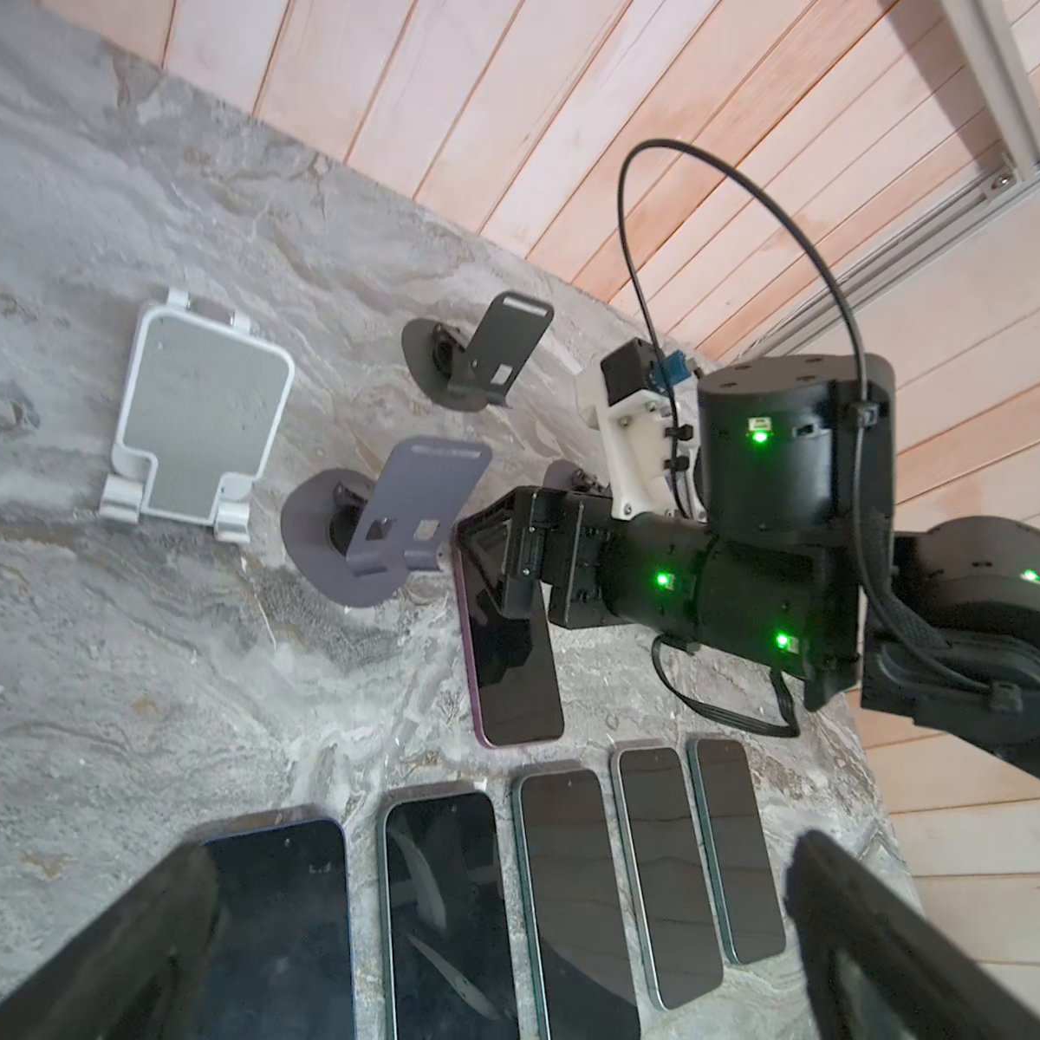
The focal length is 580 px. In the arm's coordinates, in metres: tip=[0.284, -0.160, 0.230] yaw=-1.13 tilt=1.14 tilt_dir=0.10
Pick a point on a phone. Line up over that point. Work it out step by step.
Phone: at (514, 675)
Spot straight below the gripper: (188, 916)
Gap right in the picture ≈ 0.169 m
Gap up in the picture ≈ 0.130 m
Picture right, in the arm's axes = (cos(yaw), sin(yaw)) = (cos(-1.13), sin(-1.13)) = (0.427, -0.904)
Picture up, in the arm's axes = (-sin(yaw), cos(yaw)) = (0.904, 0.427)
Move = gap right × picture right + gap up × picture up = 0.169 × (0.427, -0.904) + 0.130 × (0.904, 0.427) = (0.190, -0.097) m
Target = tip + move = (0.284, -0.160) + (0.190, -0.097) = (0.474, -0.257) m
Distance to move = √(0.190² + (-0.097)²) = 0.213 m
Lined up before the move (within 0.02 m)? 0.213 ≥ 0.02, so no
